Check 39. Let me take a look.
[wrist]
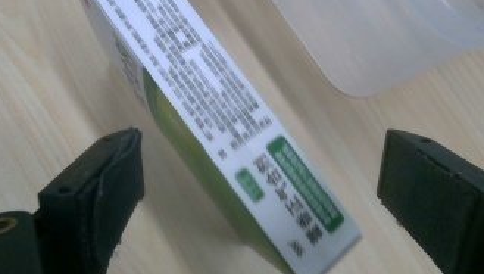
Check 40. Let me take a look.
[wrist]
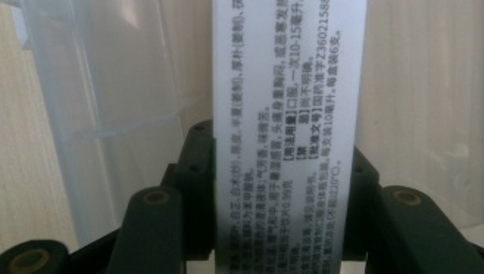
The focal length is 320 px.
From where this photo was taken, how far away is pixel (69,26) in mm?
roughly 160 mm
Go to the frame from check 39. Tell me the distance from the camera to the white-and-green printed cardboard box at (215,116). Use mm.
roughly 106 mm
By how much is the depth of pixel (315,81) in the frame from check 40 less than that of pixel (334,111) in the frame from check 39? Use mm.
157 mm
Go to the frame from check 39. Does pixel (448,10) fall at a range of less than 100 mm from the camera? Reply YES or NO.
NO
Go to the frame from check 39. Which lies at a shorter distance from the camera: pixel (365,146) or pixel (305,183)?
pixel (305,183)
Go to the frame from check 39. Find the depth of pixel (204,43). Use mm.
roughly 110 mm
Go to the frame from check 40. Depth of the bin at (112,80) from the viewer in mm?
roughly 167 mm
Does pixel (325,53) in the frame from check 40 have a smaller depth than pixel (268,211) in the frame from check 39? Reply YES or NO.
YES
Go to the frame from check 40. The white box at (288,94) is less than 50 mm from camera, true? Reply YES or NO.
NO
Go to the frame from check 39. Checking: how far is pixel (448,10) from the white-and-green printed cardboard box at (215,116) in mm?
roughly 256 mm
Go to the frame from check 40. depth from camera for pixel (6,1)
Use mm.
roughly 156 mm
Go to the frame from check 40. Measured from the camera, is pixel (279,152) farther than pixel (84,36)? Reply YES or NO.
NO
